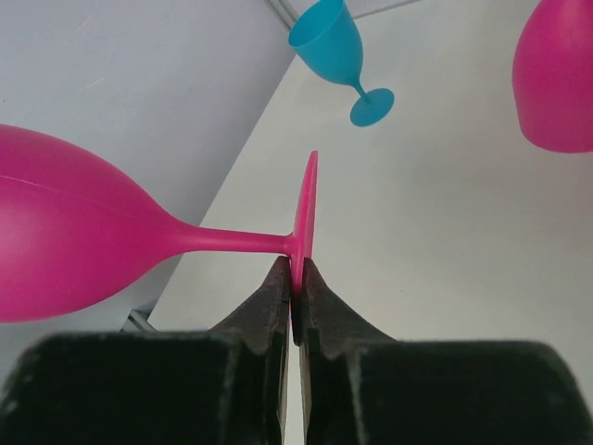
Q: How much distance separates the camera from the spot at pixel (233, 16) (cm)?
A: 75.4 centimeters.
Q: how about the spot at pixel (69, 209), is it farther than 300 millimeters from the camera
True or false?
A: False.
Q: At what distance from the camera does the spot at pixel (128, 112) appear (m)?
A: 0.647 meters.
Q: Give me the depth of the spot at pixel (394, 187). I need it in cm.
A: 46.8 centimeters.
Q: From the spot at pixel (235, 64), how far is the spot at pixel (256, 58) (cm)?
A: 5.8 centimeters.
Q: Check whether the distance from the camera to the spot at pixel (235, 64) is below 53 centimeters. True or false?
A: False.
